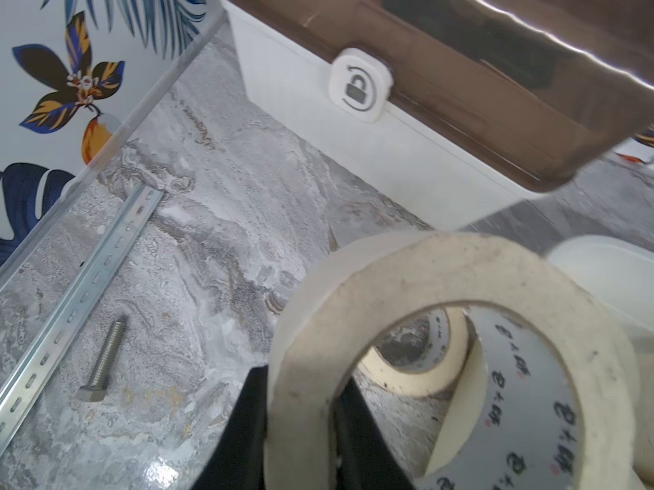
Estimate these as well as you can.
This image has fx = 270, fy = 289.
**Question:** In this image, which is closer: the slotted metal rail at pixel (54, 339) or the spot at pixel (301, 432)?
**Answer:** From the camera's viewpoint, the closer of the slotted metal rail at pixel (54, 339) and the spot at pixel (301, 432) is the spot at pixel (301, 432).

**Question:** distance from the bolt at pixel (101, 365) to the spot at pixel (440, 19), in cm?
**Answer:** Between the bolt at pixel (101, 365) and the spot at pixel (440, 19), the distance is 37.3 cm.

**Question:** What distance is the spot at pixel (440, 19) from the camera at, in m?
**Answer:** Seen from the camera, the spot at pixel (440, 19) lies at a depth of 0.171 m.

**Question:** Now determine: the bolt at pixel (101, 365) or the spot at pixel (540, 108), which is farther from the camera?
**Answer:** Of the bolt at pixel (101, 365) and the spot at pixel (540, 108), the more remote from the camera is the bolt at pixel (101, 365).

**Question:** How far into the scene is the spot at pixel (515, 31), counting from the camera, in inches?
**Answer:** The range from the camera to the spot at pixel (515, 31) is 6.3 in.

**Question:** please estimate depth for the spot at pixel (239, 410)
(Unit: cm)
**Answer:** The spot at pixel (239, 410) is at a depth of 7.2 cm.

